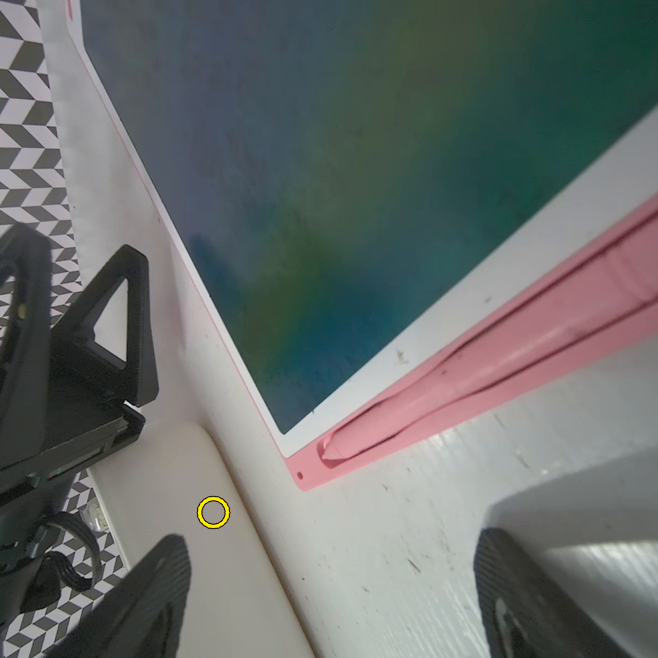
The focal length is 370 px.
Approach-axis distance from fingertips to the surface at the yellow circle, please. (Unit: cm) 9.9 centimetres
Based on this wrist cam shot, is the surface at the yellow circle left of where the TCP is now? yes
